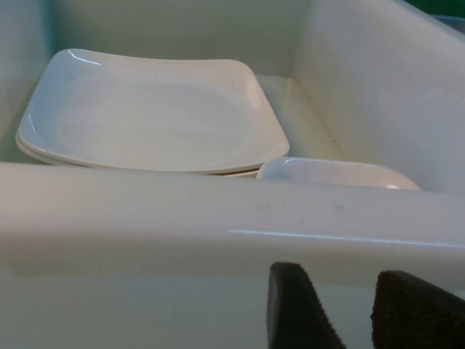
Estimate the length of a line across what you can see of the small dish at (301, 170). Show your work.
Actual size ≈ 10.0 cm
Edges: (261, 167), (406, 177)
Apparent size = √((406 - 261)² + (177 - 167)²) = 145 px
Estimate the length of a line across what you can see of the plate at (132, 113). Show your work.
Actual size ≈ 22.5 cm
Edges: (29, 104), (277, 121)
Apparent size = √((277 - 29)² + (121 - 104)²) = 249 px
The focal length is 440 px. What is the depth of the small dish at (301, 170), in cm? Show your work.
Depth = focal length · actual size / apparent size = 440 · 10.0 / 145 = 30.3 cm
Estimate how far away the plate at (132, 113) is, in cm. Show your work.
Depth = focal length · actual size / apparent size = 440 · 22.5 / 249 = 39.8 cm
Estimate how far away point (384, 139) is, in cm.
36.6
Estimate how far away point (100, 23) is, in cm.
52.5
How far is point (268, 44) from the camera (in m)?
0.56
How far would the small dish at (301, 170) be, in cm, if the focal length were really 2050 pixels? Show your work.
Depth = focal length · actual size / apparent size = 2050 · 10.0 / 145 = 141.4 cm
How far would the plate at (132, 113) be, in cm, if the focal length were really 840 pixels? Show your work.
Depth = focal length · actual size / apparent size = 840 · 22.5 / 249 = 75.9 cm
